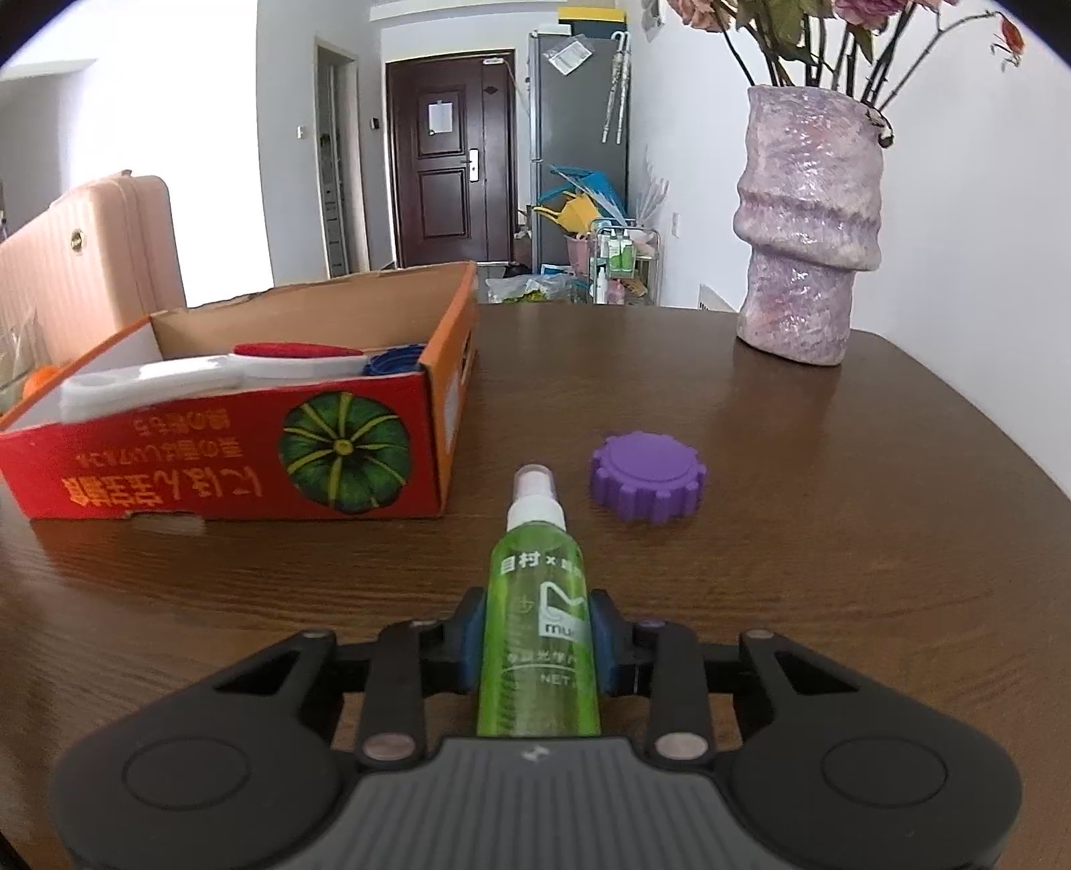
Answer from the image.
If someone said the purple gear-shaped lid is farther from the camera than the bottle located at [537, 680], would they be right or wrong?
A. right B. wrong
Answer: A.
If y grows downward from the top of the photo, does the purple gear-shaped lid have a smaller y than the bottle located at [537, 680]?
A. yes B. no
Answer: A.
When rendering a z-buffer whose values increase with distance from the camera, which has the larger value, the bottle located at [537, 680] or the purple gear-shaped lid?
A. the purple gear-shaped lid B. the bottle
Answer: A.
